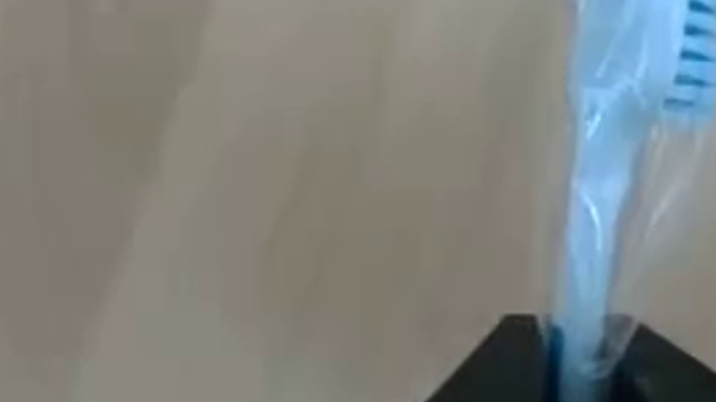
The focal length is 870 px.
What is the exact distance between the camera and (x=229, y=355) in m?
0.14

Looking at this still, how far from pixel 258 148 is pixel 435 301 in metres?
0.04

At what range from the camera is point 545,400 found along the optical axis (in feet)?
0.27

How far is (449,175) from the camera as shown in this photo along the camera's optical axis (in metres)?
0.13

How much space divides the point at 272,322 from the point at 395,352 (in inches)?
0.75

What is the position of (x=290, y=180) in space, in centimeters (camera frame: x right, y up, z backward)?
(-0.9, 0.3, -13.1)

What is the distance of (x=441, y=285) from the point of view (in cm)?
13.0

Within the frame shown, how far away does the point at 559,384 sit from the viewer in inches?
3.77

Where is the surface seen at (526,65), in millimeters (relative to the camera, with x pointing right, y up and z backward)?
(25, 20, -126)

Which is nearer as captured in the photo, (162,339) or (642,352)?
(642,352)

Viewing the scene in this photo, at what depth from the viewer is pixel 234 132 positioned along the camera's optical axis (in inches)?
5.17

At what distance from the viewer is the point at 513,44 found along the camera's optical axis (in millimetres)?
126

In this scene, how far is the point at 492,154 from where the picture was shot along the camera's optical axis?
127 mm

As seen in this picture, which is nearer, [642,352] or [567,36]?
[642,352]

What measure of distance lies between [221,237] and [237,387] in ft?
0.08

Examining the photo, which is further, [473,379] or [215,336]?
[215,336]

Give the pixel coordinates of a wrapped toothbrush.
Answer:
(634,62)

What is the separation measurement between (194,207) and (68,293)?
0.02 m
